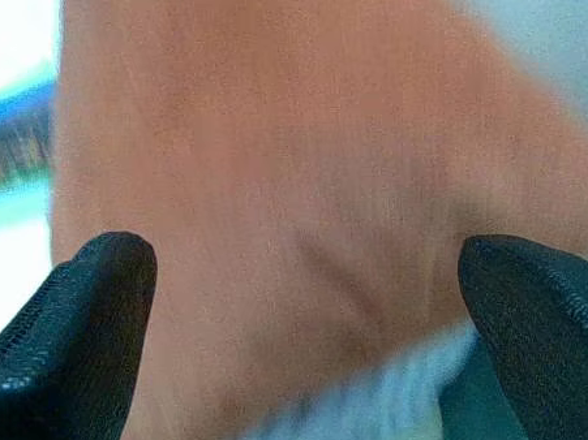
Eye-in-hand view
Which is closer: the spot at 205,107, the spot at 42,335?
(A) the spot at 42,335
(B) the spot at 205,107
(A)
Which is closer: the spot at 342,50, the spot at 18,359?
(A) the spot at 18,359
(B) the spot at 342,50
(A)
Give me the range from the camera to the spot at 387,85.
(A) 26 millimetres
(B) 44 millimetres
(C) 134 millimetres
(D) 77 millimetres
(C)
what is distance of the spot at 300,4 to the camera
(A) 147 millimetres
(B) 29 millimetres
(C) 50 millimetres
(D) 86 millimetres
(A)
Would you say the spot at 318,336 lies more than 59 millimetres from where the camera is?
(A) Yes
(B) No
(A)
